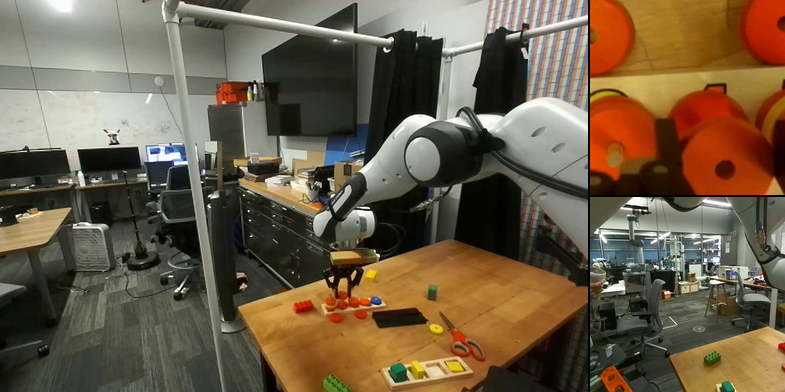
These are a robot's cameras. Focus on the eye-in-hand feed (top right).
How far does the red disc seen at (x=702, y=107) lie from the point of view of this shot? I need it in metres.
I'd estimate 0.193 metres.
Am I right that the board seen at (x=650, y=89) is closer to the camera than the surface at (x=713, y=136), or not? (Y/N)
N.
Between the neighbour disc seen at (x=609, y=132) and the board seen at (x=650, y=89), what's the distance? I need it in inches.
Around 1.1 inches, point to point.
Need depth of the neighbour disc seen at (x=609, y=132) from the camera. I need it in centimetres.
It's about 19.0 centimetres away.
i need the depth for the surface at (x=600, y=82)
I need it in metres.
The surface at (x=600, y=82) sits about 0.199 metres away.
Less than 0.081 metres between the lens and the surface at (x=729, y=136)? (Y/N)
N.
